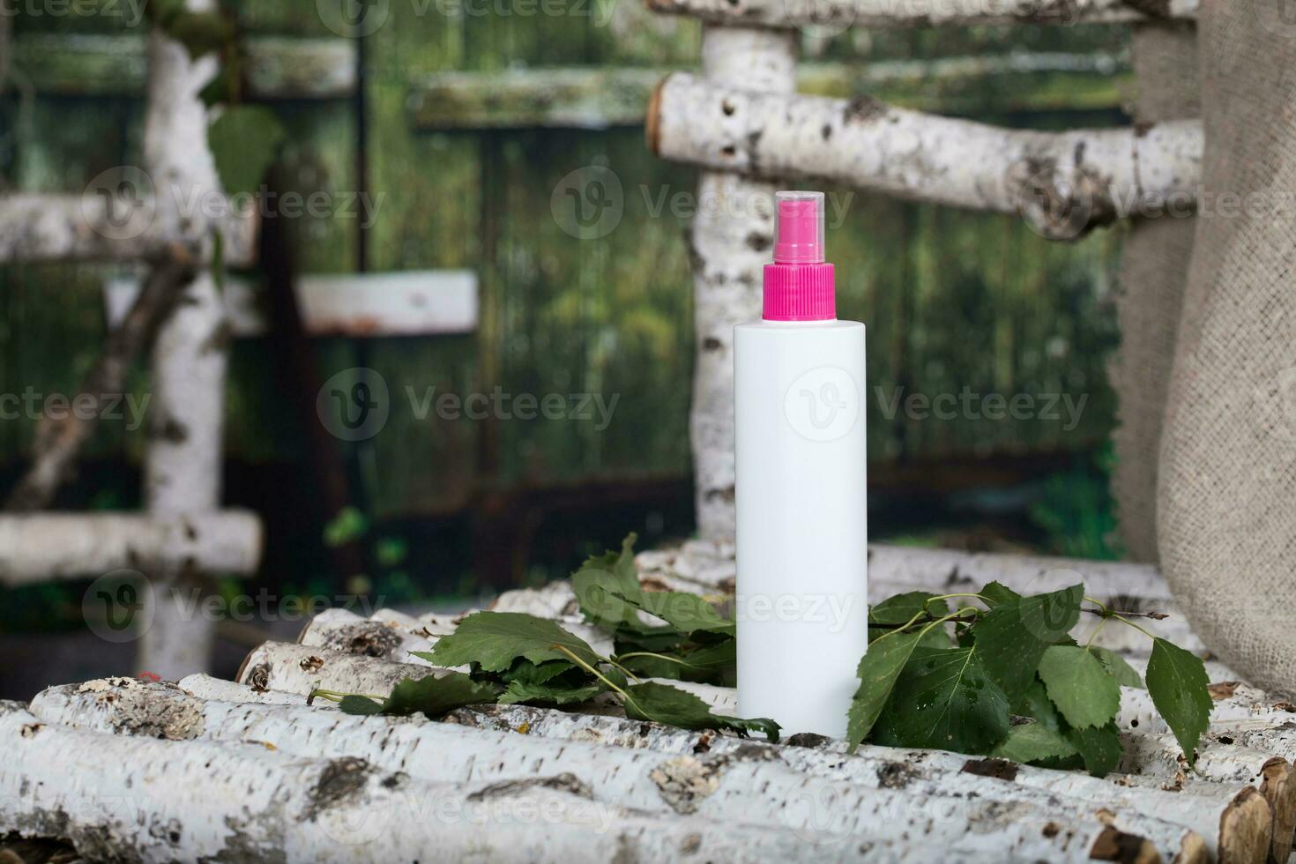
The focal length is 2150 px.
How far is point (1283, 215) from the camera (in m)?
0.829
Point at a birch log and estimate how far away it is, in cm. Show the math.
Location: (931, 154)
Edges: (651, 119), (1195, 185)
Apparent size = sqrt((1195 - 651)**2 + (185 - 119)**2) = 548 px
Actual size ~ 25.1 cm
Distance from the camera = focal length * actual size / apparent size = 2150 * 25.1 / 548 = 98.5 cm
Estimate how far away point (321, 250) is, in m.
1.408
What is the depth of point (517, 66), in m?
1.438
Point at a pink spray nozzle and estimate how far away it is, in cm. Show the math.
Location: (799, 262)
Edges: (797, 192), (800, 320)
Apparent size = sqrt((800 - 797)**2 + (320 - 192)**2) = 128 px
Actual size ~ 4.2 cm
Distance from the camera = focal length * actual size / apparent size = 2150 * 4.2 / 128 = 70.5 cm
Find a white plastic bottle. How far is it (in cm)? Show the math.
Location: (800, 487)
Edges: (800, 192), (800, 728)
Apparent size = 728 - 192 = 536 px
Actual size ~ 17.5 cm
Distance from the camera = focal length * actual size / apparent size = 2150 * 17.5 / 536 = 70.2 cm
